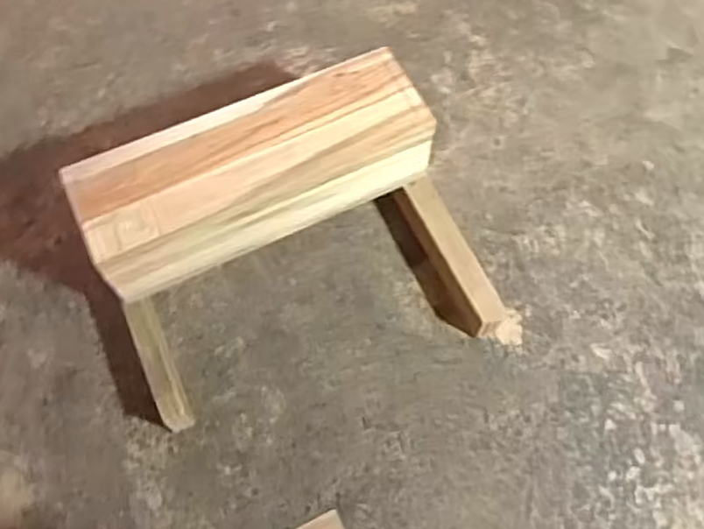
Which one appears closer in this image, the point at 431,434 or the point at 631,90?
the point at 431,434

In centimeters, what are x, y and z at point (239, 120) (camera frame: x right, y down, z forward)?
(-23.0, -29.5, 139.9)

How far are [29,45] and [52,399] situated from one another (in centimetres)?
98.2

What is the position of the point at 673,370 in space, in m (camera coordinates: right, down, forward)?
(0.683, 0.224, 1.450)

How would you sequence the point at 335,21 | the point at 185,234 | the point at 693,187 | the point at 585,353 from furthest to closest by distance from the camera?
the point at 335,21 → the point at 693,187 → the point at 585,353 → the point at 185,234

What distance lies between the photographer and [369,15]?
1.864 metres

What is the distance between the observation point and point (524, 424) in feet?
4.638

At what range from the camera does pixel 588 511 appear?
4.391 ft

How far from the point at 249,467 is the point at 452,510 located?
1.367 feet

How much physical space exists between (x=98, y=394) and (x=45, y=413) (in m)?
0.120

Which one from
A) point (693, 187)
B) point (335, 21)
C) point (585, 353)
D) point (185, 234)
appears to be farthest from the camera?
point (335, 21)

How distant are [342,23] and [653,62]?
836 millimetres

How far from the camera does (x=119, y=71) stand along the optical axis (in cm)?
177.9

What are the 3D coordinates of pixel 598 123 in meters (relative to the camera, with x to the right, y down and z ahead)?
(0.621, -0.354, 1.721)

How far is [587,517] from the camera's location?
133.5cm

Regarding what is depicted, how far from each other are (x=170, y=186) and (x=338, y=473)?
0.660 m

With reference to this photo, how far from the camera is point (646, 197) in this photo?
64.21 inches

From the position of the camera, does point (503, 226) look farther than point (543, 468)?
Yes

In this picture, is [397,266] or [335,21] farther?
[335,21]

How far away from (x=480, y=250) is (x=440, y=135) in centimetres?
33.4

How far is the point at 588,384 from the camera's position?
1.445 metres

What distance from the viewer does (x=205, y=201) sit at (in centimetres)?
132.1

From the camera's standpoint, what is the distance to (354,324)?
1512mm
